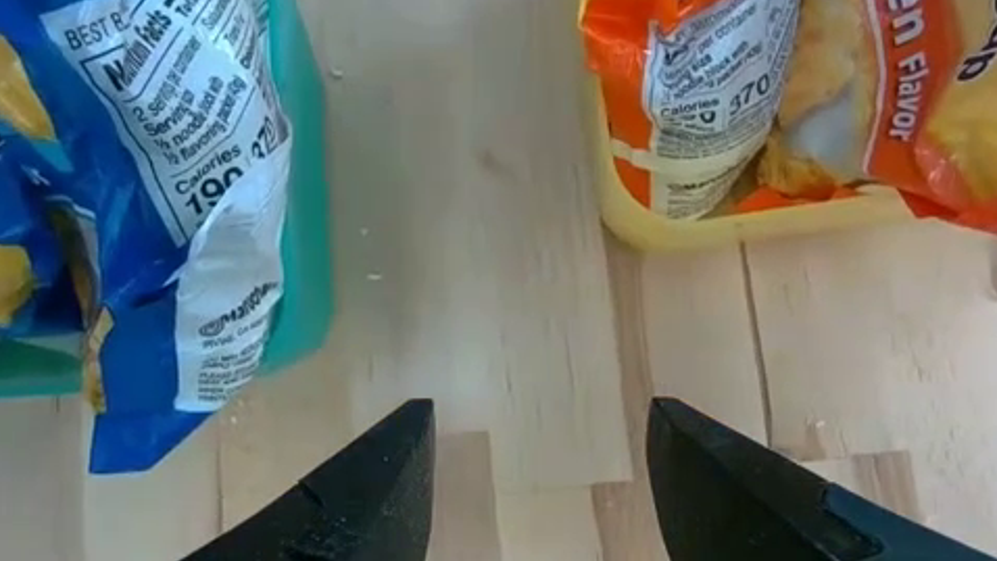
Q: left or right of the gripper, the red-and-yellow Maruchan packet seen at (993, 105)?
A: Right.
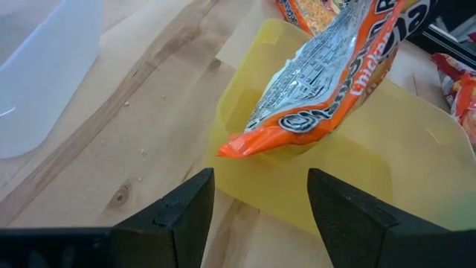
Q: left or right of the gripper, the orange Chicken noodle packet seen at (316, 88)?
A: Right.
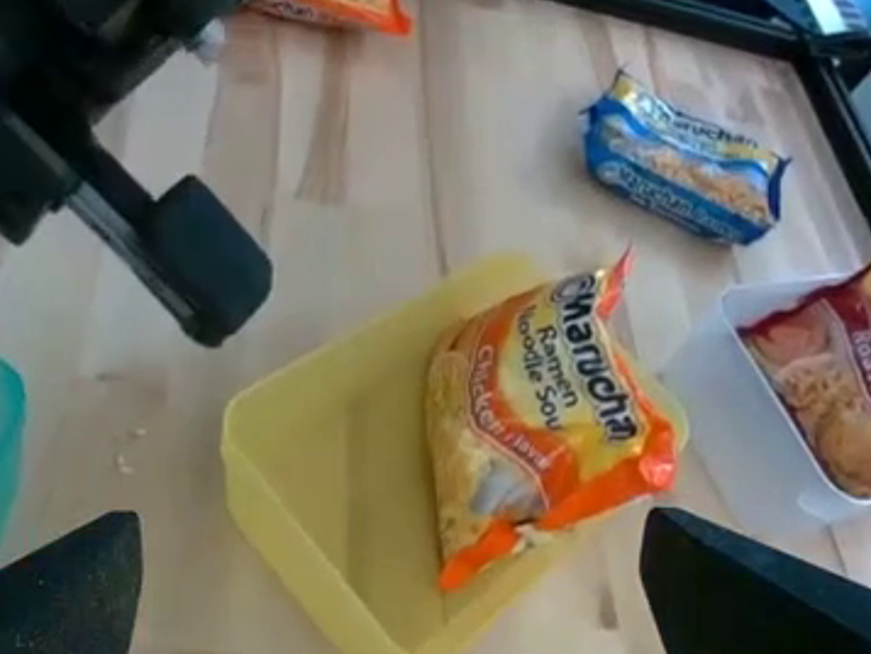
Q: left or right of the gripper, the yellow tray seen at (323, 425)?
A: Left.
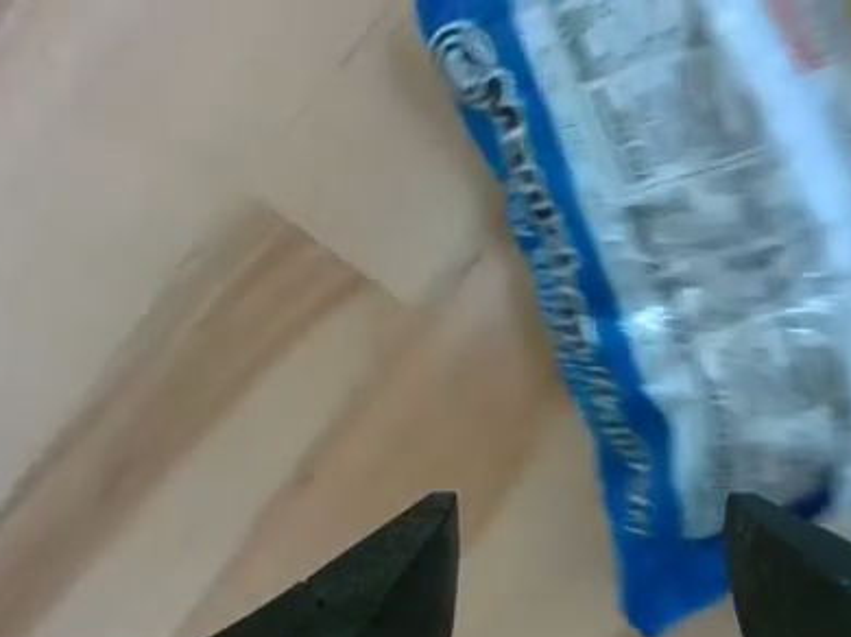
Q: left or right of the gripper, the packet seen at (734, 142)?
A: Right.
